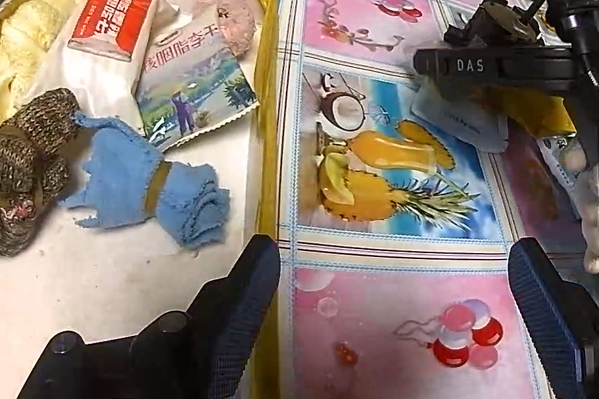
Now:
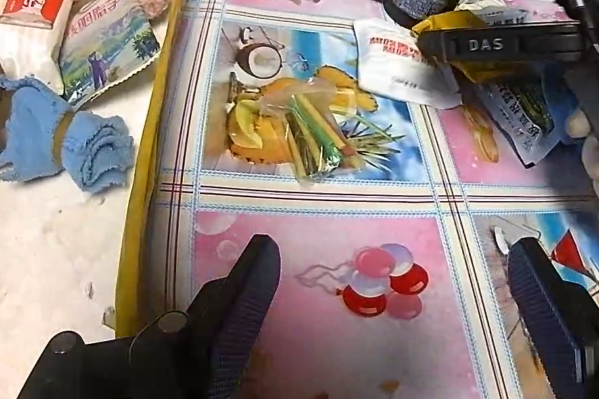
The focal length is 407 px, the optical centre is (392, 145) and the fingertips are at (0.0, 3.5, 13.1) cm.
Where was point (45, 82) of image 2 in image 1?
[130, 124]
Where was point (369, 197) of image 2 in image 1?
[452, 255]
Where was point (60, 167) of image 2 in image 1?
[148, 217]
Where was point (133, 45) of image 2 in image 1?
[225, 90]
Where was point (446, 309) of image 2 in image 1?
[516, 359]
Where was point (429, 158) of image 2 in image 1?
[501, 216]
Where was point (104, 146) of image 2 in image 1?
[208, 203]
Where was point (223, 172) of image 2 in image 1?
[319, 228]
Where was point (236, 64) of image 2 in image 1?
[321, 113]
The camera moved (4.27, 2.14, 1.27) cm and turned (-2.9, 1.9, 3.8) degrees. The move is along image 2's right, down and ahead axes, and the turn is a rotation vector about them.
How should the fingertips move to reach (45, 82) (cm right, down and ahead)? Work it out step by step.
Match in image 1: (130, 124)
Lens distortion: too large to triangulate
Depth ~ 15.4 cm
Right of the camera ~ -18.3 cm
Down from the camera ~ -3.3 cm
Offset = (right, down, depth) - fingertips = (-18.3, -3.3, 15.4) - (0.0, 3.5, 13.1) = (-18.3, -6.8, 2.3) cm
Between the fingers? no
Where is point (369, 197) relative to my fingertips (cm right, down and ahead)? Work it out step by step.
Match in image 1: (452, 255)
Lens distortion: small
With the camera's turn undone = (452, 255) rotated by (2.9, -1.9, -3.8) degrees = (444, 229)
Parallax in x = 444 - 369 = 75 px
Pixels from centre = 444 - 392 = 52 px
Depth = (focal length * move right - pixels from centre * move ahead) / parallax = (407 * 4.27 - 52 * 1.27) / 75 = (1737.89 - 66.04) / 75 = 1671.85 / 75 = 22.3 cm
Right of the camera = (x - centre x) * depth / focal length = (369 - 392) * 22.3 / 407 = -1.3 cm
Down from the camera = (y - centre y) * depth / focal length = (197 - 145) * 22.3 / 407 = 2.8 cm
Offset = (right, down, depth) - fingertips = (-1.3, 2.8, 22.3) - (0.0, 3.5, 13.1) = (-1.3, -0.7, 9.2) cm
Between the fingers? no
